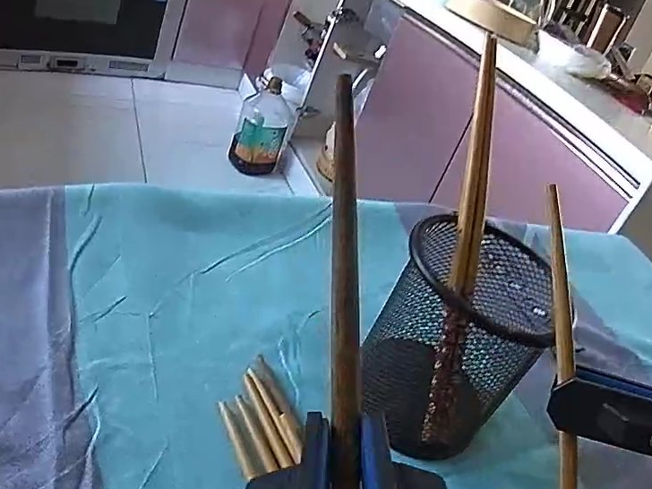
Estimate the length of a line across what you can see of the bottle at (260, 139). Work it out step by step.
Real span ≈ 33.9 cm
Opposite edges: (249, 175), (280, 78)
Span in the image = √((280 − 249)² + (175 − 78)²) = 102 px
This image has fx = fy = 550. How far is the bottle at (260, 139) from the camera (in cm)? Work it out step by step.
Distance = focal length × real span ÷ span in the image = 550 × 33.9 ÷ 102 = 182.8 cm
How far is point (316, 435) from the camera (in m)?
0.10
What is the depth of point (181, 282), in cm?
28.7
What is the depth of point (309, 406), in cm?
25.6
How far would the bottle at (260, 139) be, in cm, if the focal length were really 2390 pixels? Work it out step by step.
Distance = focal length × real span ÷ span in the image = 2390 × 33.9 ÷ 102 = 794.3 cm
